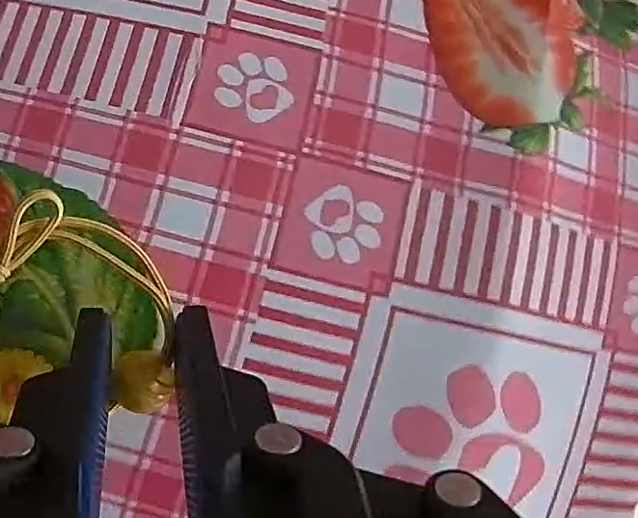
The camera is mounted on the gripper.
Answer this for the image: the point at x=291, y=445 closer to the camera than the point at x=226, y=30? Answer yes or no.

yes

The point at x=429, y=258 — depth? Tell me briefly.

It's about 14.7 cm away.

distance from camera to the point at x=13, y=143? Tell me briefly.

Somewhere near 13.1 cm.

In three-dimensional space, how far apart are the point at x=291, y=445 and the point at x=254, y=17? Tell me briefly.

Estimated: 10.9 cm.

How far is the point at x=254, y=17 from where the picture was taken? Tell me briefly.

I'd say 14.5 cm.

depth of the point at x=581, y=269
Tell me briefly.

Approximately 15.4 cm.

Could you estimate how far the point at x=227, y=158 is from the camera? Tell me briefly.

14.1 cm from the camera.

